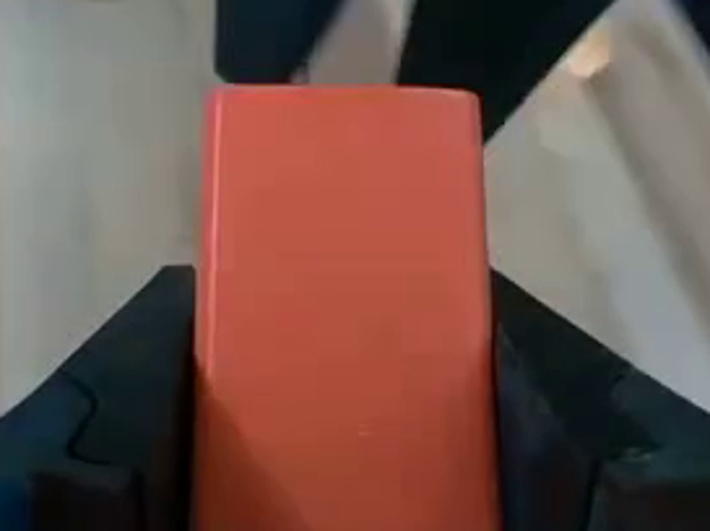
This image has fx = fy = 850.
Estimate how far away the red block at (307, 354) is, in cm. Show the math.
Actual size ≈ 3.0 cm
Edge pixels: (196, 354), (495, 354)
Size in pixels = 495 − 196 = 299 px
Distance from the camera = focal length × actual size / size in pixels = 850 × 3.0 / 299 = 8.5 cm
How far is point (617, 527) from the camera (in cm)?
6.2
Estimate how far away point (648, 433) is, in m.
0.07
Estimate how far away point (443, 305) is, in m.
0.08
